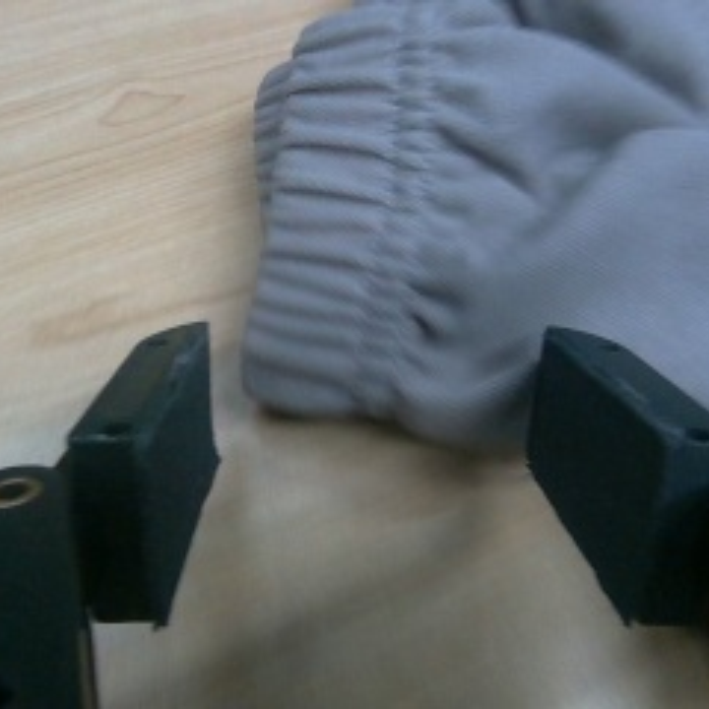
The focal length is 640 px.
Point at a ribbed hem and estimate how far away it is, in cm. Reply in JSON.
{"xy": [344, 131], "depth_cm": 10.9}
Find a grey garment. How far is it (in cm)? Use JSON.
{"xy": [639, 169], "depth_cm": 11.2}
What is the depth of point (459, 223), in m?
0.10
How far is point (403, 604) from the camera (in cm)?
10.7
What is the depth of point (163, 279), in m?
0.14
